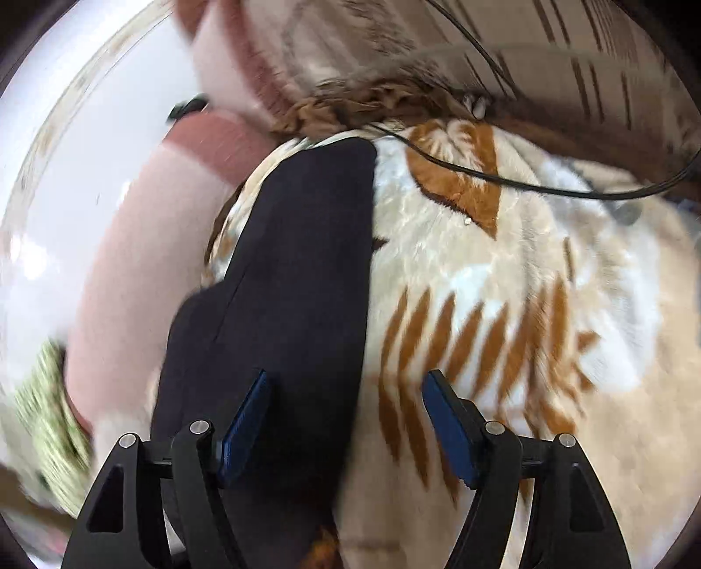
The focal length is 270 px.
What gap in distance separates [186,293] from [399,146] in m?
0.39

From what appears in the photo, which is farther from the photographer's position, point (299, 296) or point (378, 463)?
point (299, 296)

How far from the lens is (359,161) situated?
7.83 inches

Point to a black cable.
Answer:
[501, 181]

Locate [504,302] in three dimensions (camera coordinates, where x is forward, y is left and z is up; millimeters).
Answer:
(127, -85, 0)

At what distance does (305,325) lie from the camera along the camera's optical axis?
0.15 metres

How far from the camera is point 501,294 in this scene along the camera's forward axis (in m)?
0.13

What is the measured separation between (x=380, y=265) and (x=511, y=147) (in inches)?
5.33

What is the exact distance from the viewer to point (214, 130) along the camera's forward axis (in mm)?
348

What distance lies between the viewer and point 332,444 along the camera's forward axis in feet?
0.45

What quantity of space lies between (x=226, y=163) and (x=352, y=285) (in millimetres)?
347

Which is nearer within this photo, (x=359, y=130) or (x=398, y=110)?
(x=398, y=110)

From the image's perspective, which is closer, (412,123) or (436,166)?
(436,166)

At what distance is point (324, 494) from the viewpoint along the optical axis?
0.13 meters

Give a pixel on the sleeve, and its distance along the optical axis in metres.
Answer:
(302,272), 0.165 metres

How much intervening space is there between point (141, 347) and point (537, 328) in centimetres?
54.6

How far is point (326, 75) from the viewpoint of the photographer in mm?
247

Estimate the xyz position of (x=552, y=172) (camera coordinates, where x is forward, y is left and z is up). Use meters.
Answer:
(0.121, -0.133, 0.084)

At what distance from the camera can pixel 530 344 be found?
10.9 cm
